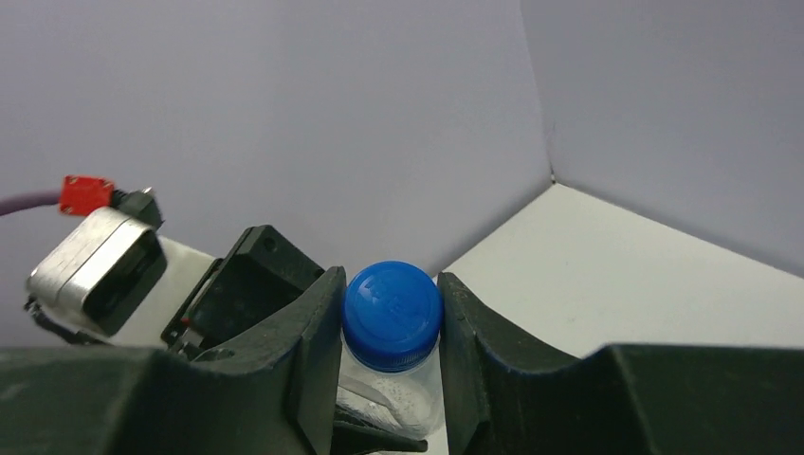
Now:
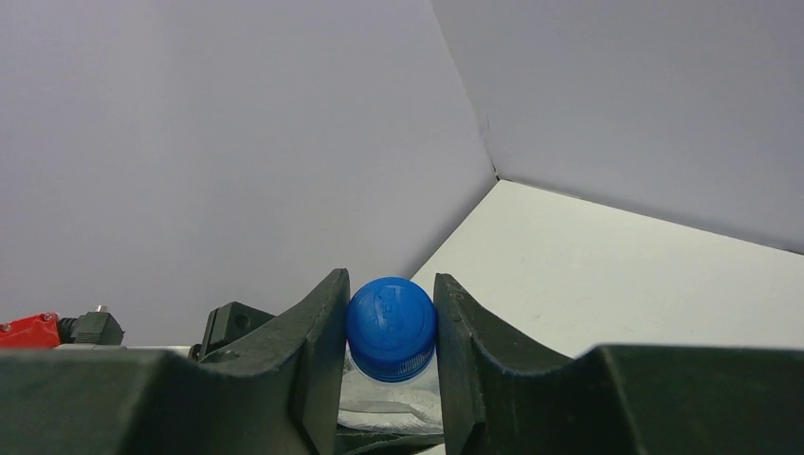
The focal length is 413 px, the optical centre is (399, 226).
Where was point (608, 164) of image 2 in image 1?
[670, 181]
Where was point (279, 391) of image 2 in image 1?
on the gripper
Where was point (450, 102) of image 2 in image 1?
[518, 98]
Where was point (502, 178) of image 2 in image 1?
[558, 182]
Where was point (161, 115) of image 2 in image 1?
[252, 69]
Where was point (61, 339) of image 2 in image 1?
moved
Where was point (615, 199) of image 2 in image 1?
[672, 218]
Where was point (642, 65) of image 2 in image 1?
[726, 82]
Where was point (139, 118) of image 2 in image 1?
[233, 69]
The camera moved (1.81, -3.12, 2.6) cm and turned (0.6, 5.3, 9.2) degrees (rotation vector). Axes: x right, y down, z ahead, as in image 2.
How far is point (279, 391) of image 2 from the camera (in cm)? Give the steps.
Same point in image 1: it moves with the camera, so can't triangulate
Estimated depth ≈ 6.1 cm
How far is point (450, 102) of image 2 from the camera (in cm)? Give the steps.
Same point in image 1: (518, 98)
Lens distortion: small
With the camera's turn undone = (518, 98) rotated by (-0.6, -5.3, -9.2) degrees = (456, 91)
Shift in y = 91 - 102 = -11 px
Pixels from centre = 91 - 226 = -135 px
Depth = (focal length * move down - pixels from centre * move ahead) / shift = (413 * (-3.12) - (-135) * 2.6) / (-11) = (-1288.56 - (-351)) / (-11) = -937.56 / (-11) = 85.2 cm
